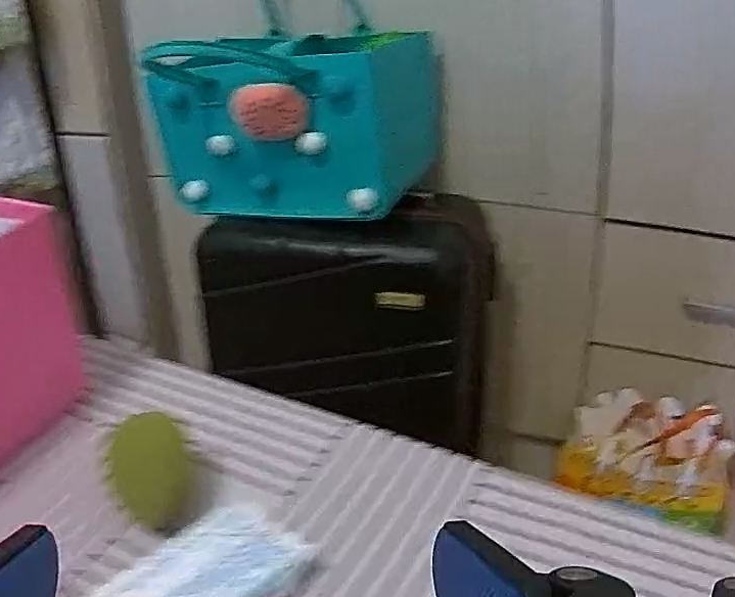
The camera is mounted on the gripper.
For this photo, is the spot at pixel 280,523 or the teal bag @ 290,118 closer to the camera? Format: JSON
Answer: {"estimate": "spot at pixel 280,523"}
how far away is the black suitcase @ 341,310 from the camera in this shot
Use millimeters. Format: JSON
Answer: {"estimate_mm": 907}
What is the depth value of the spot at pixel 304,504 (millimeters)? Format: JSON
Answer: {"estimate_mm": 321}
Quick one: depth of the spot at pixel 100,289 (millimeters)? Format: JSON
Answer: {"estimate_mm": 1519}
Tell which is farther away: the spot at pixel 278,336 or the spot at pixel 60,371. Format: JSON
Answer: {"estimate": "spot at pixel 278,336"}
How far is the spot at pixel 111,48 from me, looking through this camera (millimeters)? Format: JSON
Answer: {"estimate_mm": 1299}
